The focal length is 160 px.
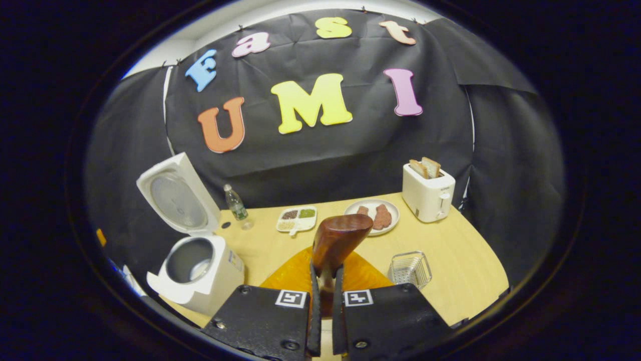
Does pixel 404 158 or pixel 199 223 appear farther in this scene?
pixel 404 158

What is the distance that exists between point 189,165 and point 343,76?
76.6 centimetres

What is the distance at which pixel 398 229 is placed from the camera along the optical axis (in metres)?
0.462

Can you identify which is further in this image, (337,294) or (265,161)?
(265,161)

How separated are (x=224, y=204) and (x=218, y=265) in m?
0.704

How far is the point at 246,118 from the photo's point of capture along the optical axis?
26.86 inches

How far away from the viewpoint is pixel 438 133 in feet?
2.180

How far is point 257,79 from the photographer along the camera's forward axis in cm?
60.3

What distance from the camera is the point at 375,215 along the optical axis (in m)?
0.546

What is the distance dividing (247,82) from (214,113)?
249 mm

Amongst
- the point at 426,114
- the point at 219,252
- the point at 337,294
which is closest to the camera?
the point at 337,294

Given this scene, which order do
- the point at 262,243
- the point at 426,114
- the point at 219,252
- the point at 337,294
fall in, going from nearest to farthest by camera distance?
the point at 337,294, the point at 219,252, the point at 262,243, the point at 426,114

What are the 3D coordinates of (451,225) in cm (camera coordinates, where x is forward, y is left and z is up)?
(38.4, -42.3, -15.5)

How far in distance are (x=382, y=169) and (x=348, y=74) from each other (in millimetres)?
580

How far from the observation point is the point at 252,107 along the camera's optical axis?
0.662 m

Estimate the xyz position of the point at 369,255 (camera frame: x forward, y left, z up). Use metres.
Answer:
(0.397, -0.129, -0.226)

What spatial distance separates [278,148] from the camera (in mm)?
763

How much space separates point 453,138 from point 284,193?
1.040 metres

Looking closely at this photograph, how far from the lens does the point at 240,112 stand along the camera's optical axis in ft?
2.174

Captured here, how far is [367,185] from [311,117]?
480mm

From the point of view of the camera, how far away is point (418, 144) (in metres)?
0.706

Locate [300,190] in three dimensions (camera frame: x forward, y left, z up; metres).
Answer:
(0.841, 0.117, -0.039)
